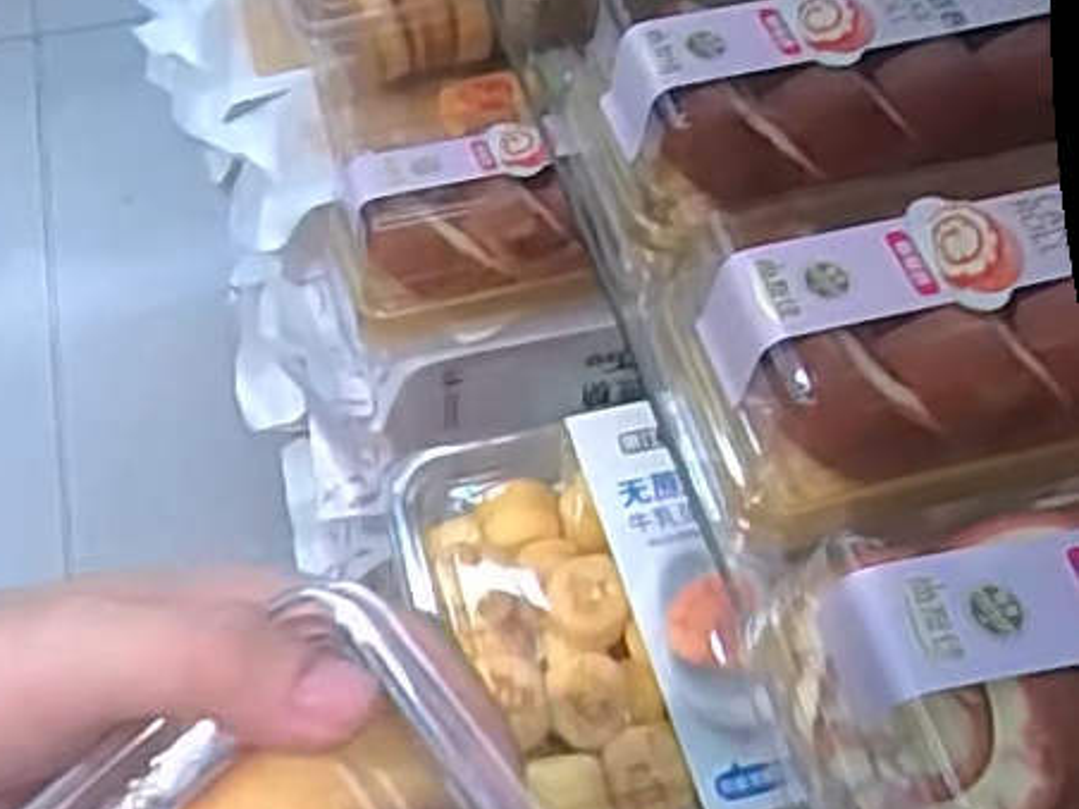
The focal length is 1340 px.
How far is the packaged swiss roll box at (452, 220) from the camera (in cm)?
65.9
